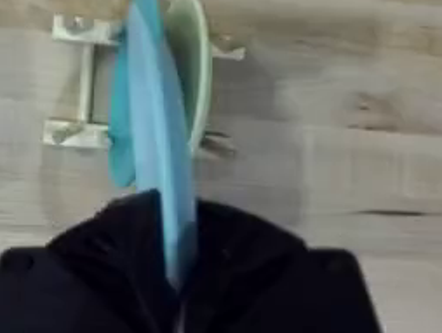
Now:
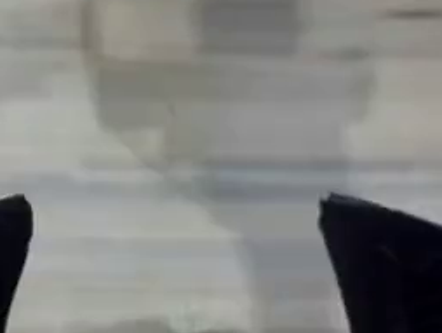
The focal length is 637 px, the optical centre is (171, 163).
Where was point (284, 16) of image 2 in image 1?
[264, 210]
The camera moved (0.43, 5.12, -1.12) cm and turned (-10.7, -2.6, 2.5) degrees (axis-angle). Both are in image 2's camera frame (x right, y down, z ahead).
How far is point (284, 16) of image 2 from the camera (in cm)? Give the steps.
Match in image 1: (264, 210)
Lens distortion: small
Without the rotation = (264, 210) rotated by (10.7, 2.6, -2.5) degrees = (294, 86)
Shift in y = 86 - 16 = 70 px
Pixels from centre = 86 - 163 = -77 px
Depth = (focal length * move down - pixels from centre * move ahead) / shift = (637 * 5.12 - (-77) * (-1.12)) / 70 = (3261.44 - 86.24) / 70 = 3175.2 / 70 = 45.4 cm
